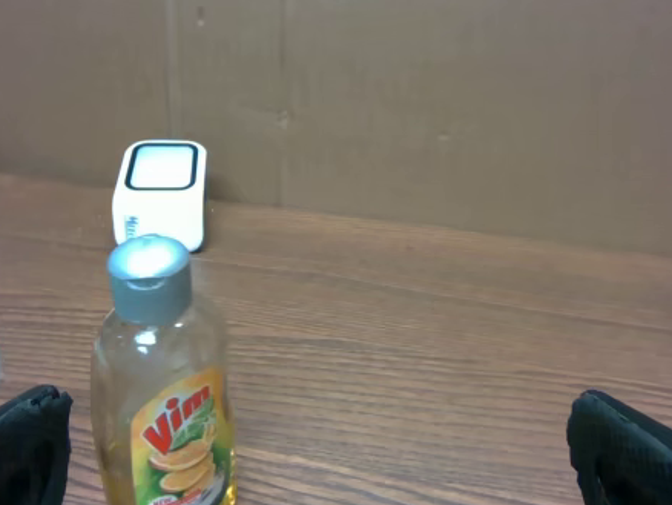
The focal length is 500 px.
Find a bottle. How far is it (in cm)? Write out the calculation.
Pixel: (160, 407)
Edges: (93, 375), (225, 371)
Apparent size = sqrt((225 - 93)**2 + (375 - 371)**2) = 132 px
Actual size ~ 5.4 cm
Depth = focal length * actual size / apparent size = 500 * 5.4 / 132 = 20.5 cm
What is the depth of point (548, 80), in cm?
53.5
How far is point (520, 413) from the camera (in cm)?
34.9
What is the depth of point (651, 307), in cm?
48.3
